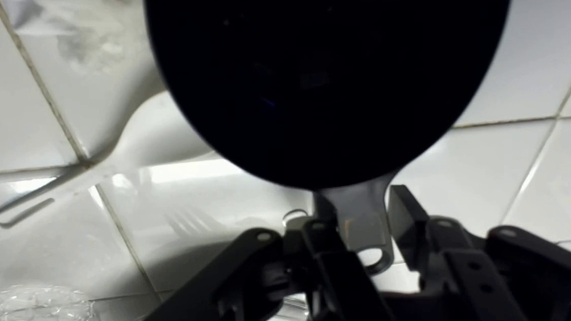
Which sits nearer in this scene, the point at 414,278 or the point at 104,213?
the point at 104,213

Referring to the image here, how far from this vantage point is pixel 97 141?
15.9 cm

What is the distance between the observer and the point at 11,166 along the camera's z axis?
0.163m

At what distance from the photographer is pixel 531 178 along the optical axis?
0.203 meters

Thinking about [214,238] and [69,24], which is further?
[214,238]

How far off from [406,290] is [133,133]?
22.5 centimetres

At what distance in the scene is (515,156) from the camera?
7.50 inches

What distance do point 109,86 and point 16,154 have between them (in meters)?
0.055

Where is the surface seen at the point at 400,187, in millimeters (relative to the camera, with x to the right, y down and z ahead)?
(49, 11, 158)

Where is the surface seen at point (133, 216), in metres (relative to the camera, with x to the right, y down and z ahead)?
(-0.078, 0.029, 0.193)

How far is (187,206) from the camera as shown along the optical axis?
0.192 m

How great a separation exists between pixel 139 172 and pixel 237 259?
0.088 metres

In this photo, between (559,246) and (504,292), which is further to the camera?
(559,246)

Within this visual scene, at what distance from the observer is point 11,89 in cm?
14.0

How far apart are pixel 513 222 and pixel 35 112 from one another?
25.9 cm

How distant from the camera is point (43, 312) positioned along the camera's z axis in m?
0.235

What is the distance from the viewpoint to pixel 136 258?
0.217 meters

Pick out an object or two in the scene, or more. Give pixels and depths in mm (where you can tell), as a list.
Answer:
- clear bottle [36, 314]
- round black cup [323, 79]: 144 mm
- white spoon-like utensil [155, 135]: 154 mm
